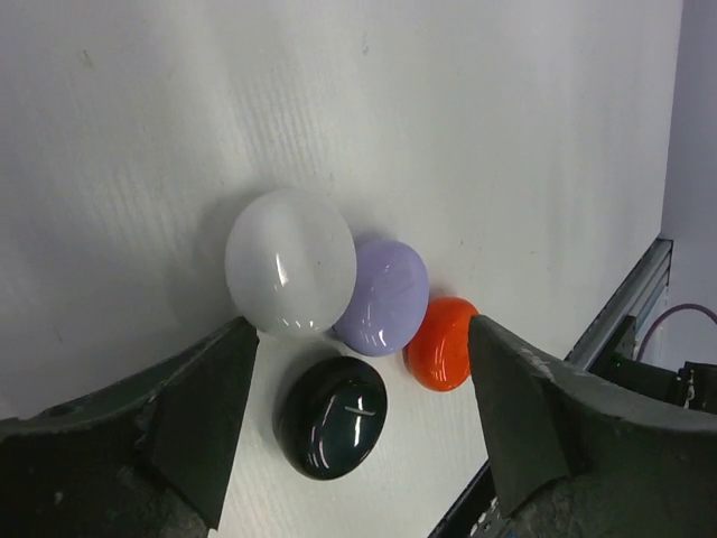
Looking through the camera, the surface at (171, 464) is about 8.6 cm away.
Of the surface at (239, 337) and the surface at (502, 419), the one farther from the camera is the surface at (239, 337).
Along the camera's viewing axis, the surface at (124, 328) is 12.2 cm out.
